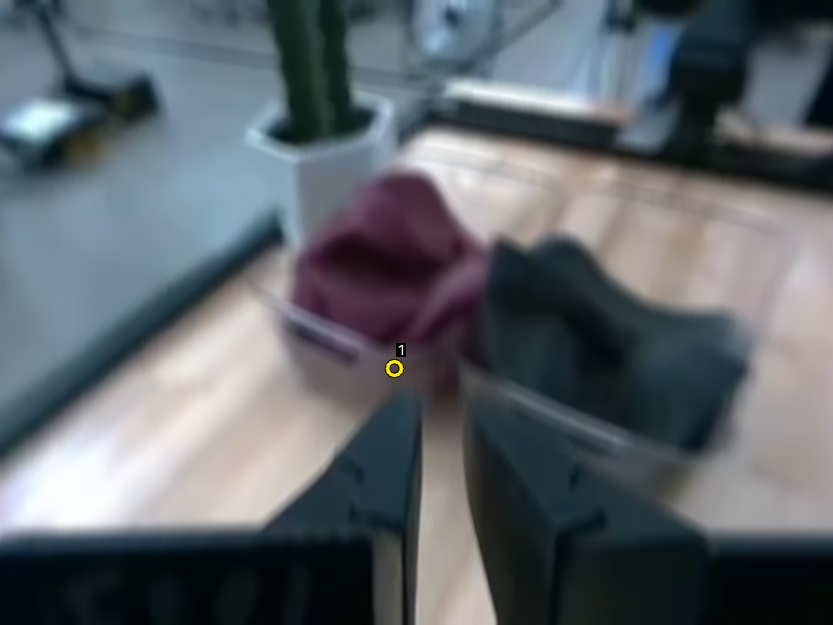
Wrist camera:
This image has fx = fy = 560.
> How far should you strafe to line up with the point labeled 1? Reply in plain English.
Something like 1.1 cm to the left.
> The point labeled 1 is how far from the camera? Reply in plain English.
39.0 cm, roughly.
